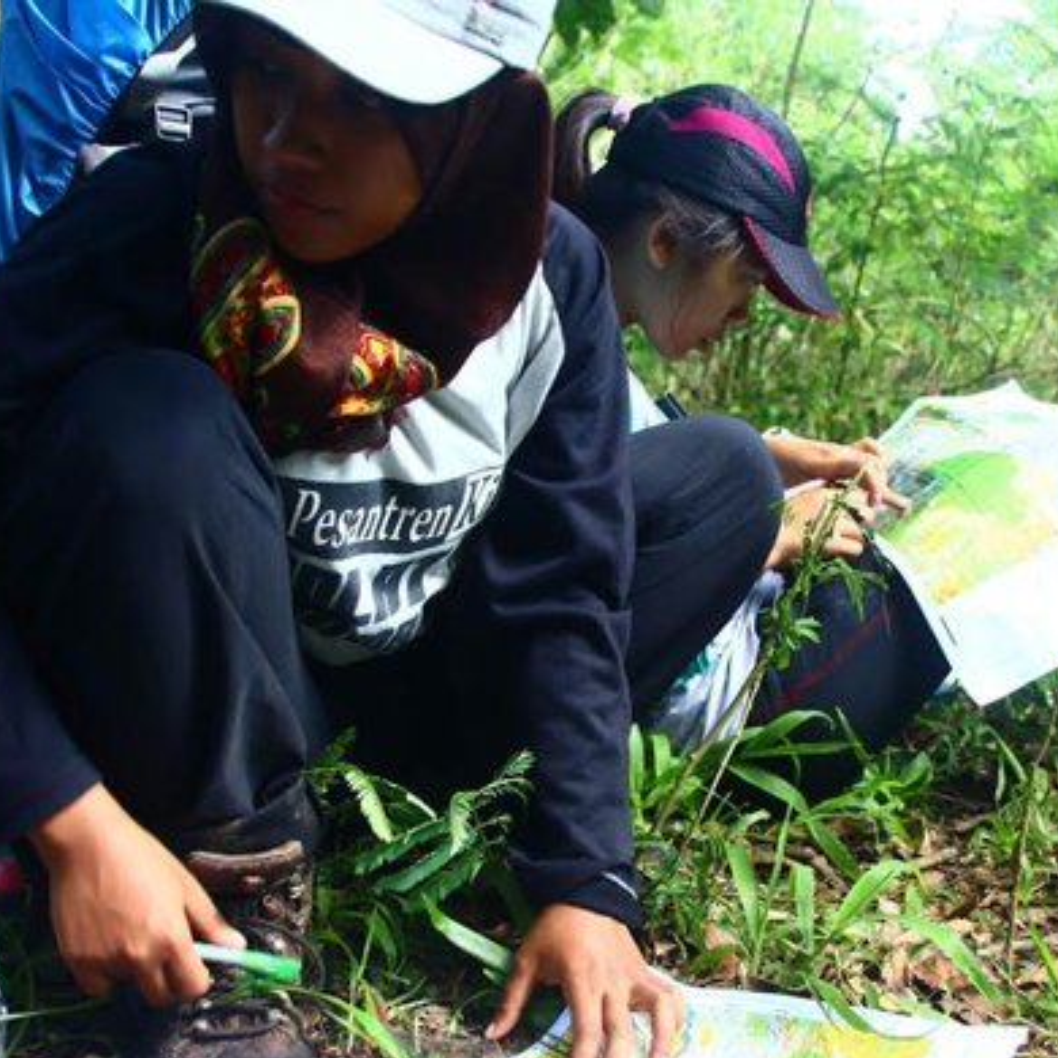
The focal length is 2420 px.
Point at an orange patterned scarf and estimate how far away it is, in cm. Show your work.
Pixel: (280, 351)
Opposite edges: (191, 259), (386, 435)
Apparent span = sqrt((386 - 191)^2 + (435 - 259)^2) = 263 px
Real span: about 20.4 cm
Depth = focal length * real span / apparent span = 2420 * 20.4 / 263 = 187.7 cm
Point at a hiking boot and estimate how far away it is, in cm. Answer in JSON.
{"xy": [237, 1010], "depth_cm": 187.7}
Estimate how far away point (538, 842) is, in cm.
204.9
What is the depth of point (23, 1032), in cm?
194.7
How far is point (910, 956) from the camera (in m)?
2.199
